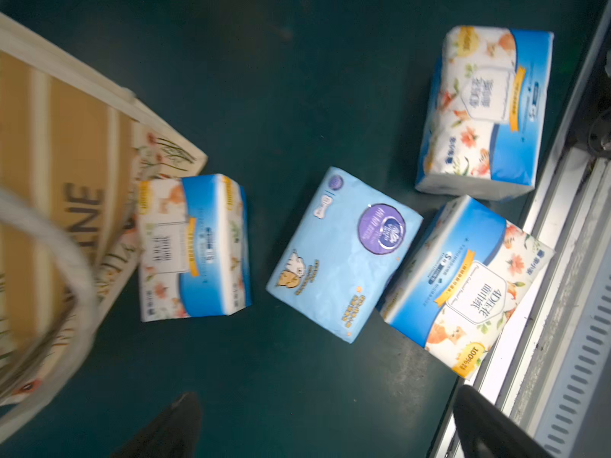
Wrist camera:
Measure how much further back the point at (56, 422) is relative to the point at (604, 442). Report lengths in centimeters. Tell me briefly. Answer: It's 9.3 cm deeper.
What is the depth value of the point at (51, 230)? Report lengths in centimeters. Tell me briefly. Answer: The depth is 17.5 cm.
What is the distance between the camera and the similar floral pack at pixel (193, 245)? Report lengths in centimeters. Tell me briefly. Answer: That's 24.9 cm.
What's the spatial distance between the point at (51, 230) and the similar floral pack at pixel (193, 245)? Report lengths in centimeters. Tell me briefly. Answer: My estimate is 9.3 cm.
